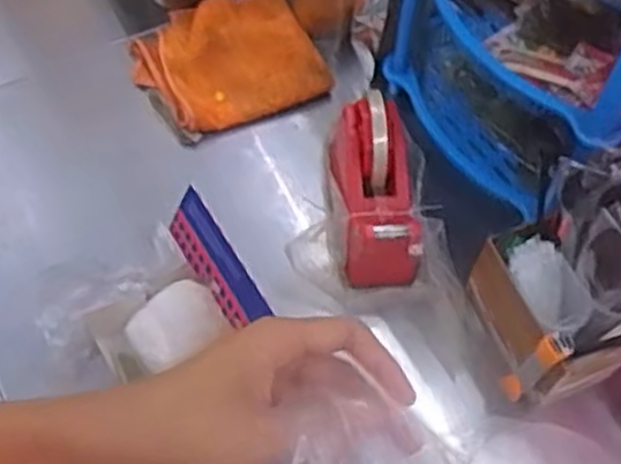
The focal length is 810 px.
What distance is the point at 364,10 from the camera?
811mm

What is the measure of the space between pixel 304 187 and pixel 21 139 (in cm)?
28.5

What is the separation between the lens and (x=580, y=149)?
0.645 metres

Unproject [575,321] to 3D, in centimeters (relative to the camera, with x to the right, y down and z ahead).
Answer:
(21.4, 7.2, 65.3)

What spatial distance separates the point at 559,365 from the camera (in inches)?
24.76

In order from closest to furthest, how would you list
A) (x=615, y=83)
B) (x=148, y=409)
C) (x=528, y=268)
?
(x=148, y=409)
(x=615, y=83)
(x=528, y=268)

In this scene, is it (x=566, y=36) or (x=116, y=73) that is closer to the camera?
(x=566, y=36)

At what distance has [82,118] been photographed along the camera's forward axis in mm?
829

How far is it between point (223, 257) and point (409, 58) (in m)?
0.348

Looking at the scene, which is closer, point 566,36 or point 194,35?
point 566,36

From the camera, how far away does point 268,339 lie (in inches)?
15.12

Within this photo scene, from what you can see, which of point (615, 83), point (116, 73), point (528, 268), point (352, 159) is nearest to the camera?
point (615, 83)

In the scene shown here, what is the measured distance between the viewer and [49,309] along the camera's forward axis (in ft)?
2.220

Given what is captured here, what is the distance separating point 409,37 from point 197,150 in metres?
0.243

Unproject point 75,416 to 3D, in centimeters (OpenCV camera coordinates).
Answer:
(-10.8, 8.5, 37.7)

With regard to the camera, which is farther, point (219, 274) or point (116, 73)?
point (116, 73)

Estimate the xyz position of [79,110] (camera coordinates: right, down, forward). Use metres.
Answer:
(-0.237, -0.125, 0.833)

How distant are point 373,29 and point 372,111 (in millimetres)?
143

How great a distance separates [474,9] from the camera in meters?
0.737

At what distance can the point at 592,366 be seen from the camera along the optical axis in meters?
0.657

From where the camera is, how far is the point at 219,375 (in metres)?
0.372

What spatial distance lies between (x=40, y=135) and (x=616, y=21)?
55.5 cm

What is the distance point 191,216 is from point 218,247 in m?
0.031
